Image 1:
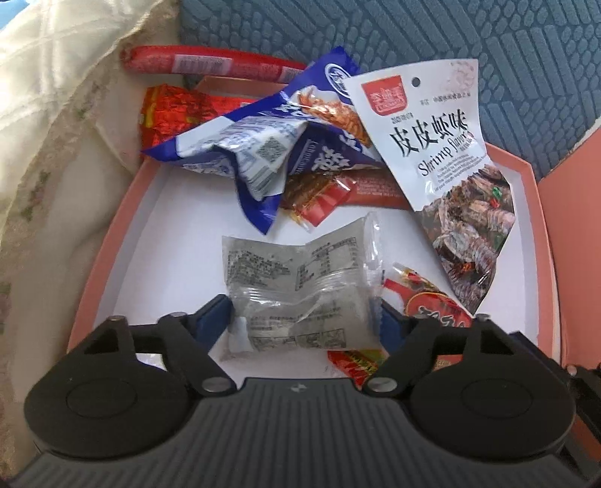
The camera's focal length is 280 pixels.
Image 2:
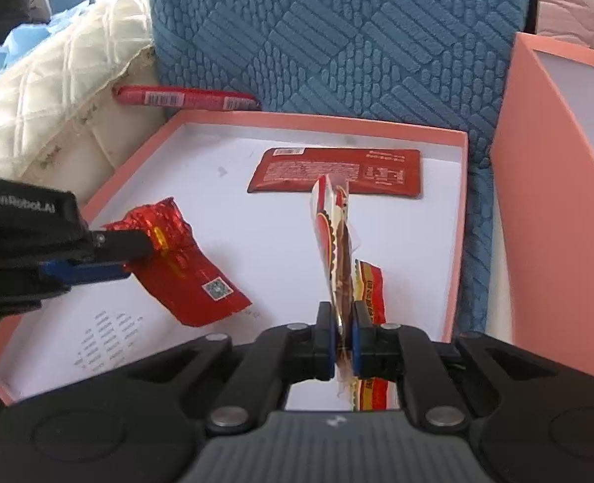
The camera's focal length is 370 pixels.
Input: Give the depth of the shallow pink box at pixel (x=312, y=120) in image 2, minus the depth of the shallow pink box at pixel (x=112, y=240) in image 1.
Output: 19.5 centimetres
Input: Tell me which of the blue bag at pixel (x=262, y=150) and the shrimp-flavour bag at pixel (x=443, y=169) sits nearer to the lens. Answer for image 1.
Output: the blue bag
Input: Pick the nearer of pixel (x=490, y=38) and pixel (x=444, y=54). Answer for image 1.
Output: pixel (x=490, y=38)
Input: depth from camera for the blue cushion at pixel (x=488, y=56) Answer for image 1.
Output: 14.0 centimetres
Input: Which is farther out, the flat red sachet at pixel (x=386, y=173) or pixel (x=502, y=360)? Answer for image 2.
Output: the flat red sachet at pixel (x=386, y=173)
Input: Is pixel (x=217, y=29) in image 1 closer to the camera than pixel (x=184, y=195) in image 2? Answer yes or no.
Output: yes
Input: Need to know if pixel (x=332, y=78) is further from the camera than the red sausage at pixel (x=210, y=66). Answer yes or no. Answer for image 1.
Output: yes
